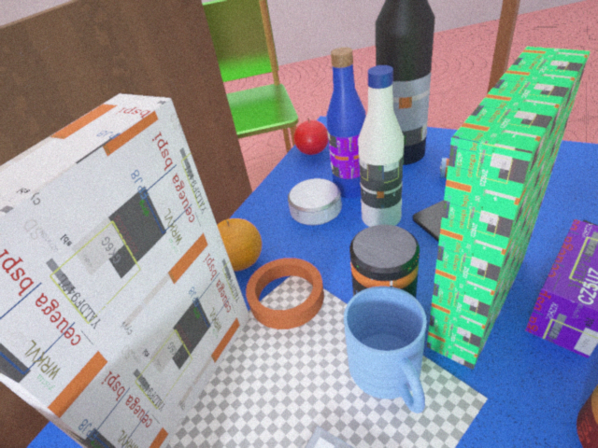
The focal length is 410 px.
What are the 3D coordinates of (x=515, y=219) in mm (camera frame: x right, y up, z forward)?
(161, 3, 304)

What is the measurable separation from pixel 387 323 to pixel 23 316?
0.345m

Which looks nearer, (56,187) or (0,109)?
(56,187)

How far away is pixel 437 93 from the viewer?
103.40 inches

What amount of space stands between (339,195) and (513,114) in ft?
1.176

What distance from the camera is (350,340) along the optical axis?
15.26 inches

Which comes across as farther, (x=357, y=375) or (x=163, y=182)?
(x=357, y=375)

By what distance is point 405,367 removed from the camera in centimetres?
36.6

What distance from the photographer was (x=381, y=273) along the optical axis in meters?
0.413

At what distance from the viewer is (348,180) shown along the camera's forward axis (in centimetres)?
66.1

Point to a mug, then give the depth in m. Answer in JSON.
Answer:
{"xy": [387, 330], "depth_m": 0.470}

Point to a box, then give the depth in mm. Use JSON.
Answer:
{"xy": [498, 195], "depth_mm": 292}

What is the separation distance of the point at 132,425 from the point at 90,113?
272 mm

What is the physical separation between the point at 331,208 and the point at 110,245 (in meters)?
0.377

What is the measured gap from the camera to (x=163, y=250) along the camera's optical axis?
0.358m

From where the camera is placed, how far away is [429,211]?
0.620 m

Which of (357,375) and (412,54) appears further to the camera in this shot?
(412,54)

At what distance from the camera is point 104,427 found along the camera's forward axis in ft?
1.100

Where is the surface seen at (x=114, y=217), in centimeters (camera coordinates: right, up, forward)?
(-13.7, 0.5, 30.4)

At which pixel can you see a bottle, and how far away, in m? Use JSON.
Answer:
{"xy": [380, 153], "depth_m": 0.531}

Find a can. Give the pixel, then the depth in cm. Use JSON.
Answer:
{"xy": [315, 202], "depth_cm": 63.3}
